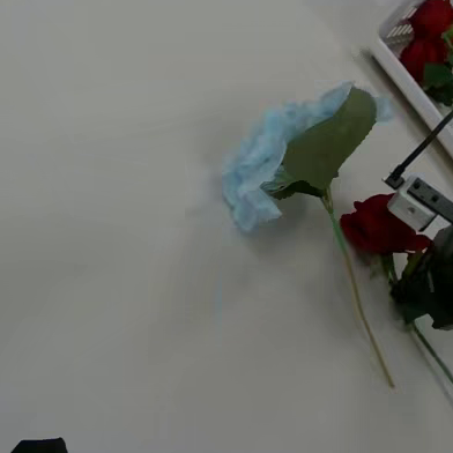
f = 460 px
[request] Quick check: the red flower at column 436, row 15 wider than 0.2m? Answer yes or no.
[reply] no
[request] Give an estimate of the distance between the red flower at column 436, row 15 and the red bloom at column 415, row 57. I need it in metres. No need to be exact.
[reply] 0.07m
